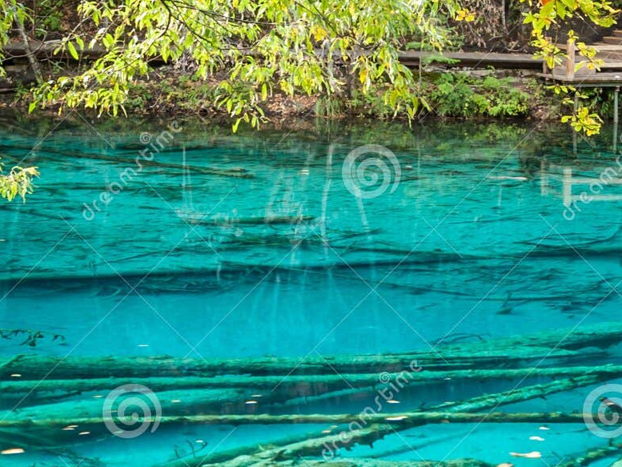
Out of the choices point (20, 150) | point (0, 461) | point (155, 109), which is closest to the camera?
point (0, 461)

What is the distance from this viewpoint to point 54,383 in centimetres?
970

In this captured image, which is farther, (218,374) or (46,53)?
(46,53)

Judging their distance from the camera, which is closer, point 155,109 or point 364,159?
point 364,159

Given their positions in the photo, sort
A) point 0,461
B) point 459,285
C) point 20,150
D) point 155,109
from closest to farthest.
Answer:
point 0,461 → point 459,285 → point 20,150 → point 155,109

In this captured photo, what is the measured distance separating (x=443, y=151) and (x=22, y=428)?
1381 cm

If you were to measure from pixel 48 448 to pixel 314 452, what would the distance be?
1.90 metres

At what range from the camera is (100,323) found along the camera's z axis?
1144 centimetres

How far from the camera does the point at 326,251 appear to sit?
1477 cm

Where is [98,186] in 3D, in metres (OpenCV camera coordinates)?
(-3.25, -0.72, 18.15)

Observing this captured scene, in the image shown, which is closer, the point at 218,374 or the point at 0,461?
the point at 0,461

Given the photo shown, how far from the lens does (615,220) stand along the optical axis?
54.3ft

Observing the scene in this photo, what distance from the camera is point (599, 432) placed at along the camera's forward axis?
8.98 m

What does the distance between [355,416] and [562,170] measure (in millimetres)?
11875

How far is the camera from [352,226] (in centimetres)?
1605

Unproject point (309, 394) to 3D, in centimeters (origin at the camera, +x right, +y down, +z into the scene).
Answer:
(-1, 131, 964)

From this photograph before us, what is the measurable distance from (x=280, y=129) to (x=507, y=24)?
25.4ft

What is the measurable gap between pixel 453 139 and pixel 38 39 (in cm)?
937

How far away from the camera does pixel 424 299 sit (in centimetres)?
1269

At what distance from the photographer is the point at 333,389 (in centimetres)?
977

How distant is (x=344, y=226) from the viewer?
632 inches

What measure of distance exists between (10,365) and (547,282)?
6237mm

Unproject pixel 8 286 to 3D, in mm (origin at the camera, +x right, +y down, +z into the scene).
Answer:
(-3276, 569, 12766)
